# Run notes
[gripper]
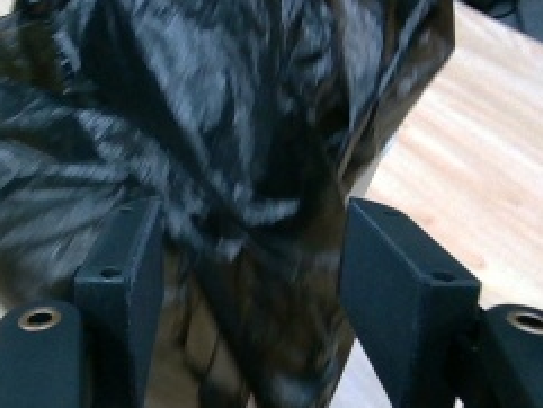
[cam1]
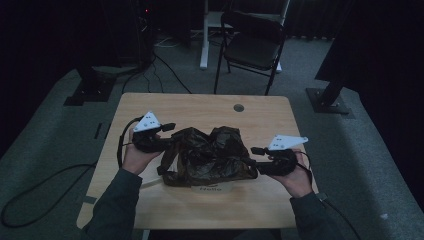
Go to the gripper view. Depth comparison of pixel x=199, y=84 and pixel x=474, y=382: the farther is pixel x=199, y=84.
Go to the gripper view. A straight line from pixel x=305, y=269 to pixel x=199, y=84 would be 2.7 inches long.
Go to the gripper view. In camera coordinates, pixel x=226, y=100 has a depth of 6.3 inches.
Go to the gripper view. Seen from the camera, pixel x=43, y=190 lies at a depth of 6.1 inches.
